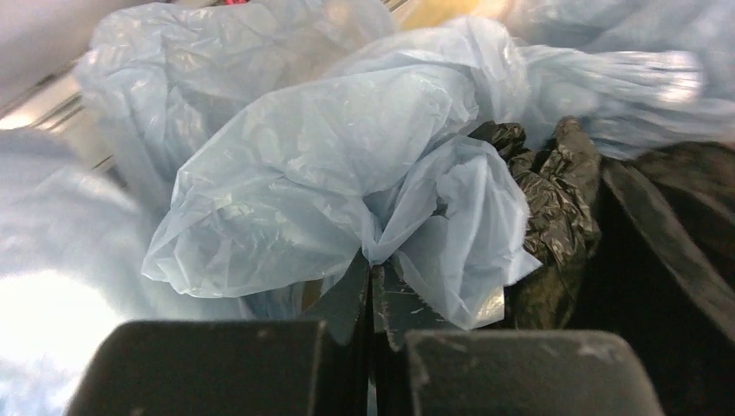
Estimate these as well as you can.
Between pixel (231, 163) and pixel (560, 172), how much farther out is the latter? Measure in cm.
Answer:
2.5
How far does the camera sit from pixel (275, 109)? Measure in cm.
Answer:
12.8
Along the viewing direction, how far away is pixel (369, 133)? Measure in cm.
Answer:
12.7
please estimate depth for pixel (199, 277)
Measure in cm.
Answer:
12.9
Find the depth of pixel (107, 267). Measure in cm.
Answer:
13.7
